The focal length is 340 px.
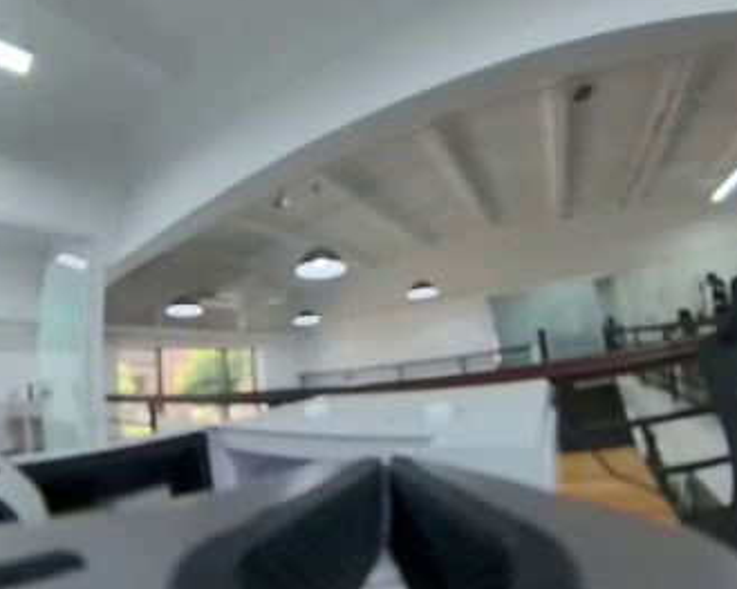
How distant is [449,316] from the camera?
4994mm

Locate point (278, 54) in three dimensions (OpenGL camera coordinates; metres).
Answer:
(-0.559, 1.471, -1.799)

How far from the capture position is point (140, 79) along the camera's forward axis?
7.584 ft

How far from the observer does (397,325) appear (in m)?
5.230

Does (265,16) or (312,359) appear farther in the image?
(312,359)

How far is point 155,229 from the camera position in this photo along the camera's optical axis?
2.233 m

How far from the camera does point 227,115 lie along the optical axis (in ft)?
6.436

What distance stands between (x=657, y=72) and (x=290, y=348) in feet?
19.334

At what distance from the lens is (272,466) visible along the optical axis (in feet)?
1.339

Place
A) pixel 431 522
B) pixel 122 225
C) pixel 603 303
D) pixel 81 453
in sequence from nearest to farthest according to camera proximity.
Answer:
pixel 431 522
pixel 81 453
pixel 122 225
pixel 603 303

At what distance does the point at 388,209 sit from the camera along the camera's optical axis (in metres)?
4.656

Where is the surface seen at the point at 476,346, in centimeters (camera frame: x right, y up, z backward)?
(157.3, -75.7, -477.4)

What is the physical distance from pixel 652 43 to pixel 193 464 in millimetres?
1868

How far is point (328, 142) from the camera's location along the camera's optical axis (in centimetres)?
150.4

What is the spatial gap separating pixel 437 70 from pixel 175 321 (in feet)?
17.400

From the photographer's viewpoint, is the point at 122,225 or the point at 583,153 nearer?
the point at 122,225

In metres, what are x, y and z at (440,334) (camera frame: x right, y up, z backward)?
(1.078, -0.608, -4.987)

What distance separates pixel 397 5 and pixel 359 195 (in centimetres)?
283.3

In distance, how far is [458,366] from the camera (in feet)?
15.922

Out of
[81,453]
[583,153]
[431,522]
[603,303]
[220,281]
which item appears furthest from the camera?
[220,281]

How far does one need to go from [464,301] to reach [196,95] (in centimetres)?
422.0

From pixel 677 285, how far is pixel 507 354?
2627 millimetres

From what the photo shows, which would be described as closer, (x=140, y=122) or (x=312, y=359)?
(x=140, y=122)
